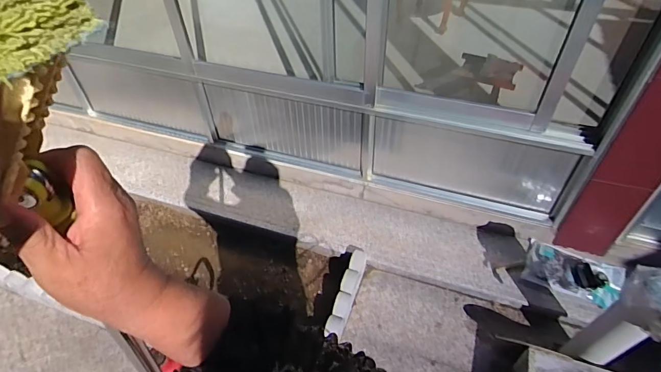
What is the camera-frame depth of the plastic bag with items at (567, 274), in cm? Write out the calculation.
Edges: (526, 261), (619, 291)
Real size across the view ~ 37.8 cm
Size in the image = sqrt((619 - 526)**2 + (291 - 261)**2) = 98 px
Focal length ~ 400 px
Depth = focal length * real size / size in the image = 400 * 37.8 / 98 = 154.3 cm
